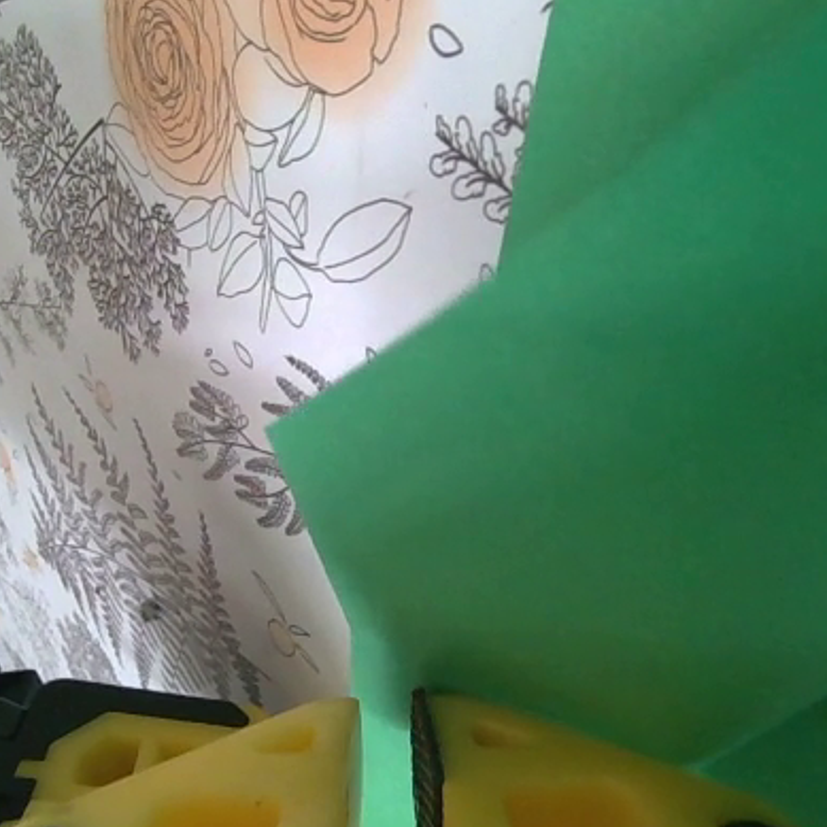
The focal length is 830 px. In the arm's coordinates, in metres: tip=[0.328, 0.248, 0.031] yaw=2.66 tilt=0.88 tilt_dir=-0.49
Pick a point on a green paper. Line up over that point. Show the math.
Green paper: at (728, 447)
Going straight down, the gripper lands at: (398, 729)
Error right in the picture ≈ 0.027 m
Error up in the picture ≈ 0.042 m
Picture right, in the arm's axes = (cos(yaw), sin(yaw)) = (cos(2.66), sin(2.66)) = (-0.886, 0.463)
Picture up, in the arm's axes = (-sin(yaw), cos(yaw)) = (-0.463, -0.886)
Move = error right × picture right + error up × picture up = 0.027 × (-0.886, 0.463) + 0.042 × (-0.463, -0.886) = (-0.043, -0.025) m
Goal = tip + move = (0.328, 0.248) + (-0.043, -0.025) = (0.285, 0.223) m
Distance to move = √((-0.043)² + (-0.025)²) = 0.050 m
Lined up to begin with (within 0.02 m)? 0.050 ≥ 0.02, so no
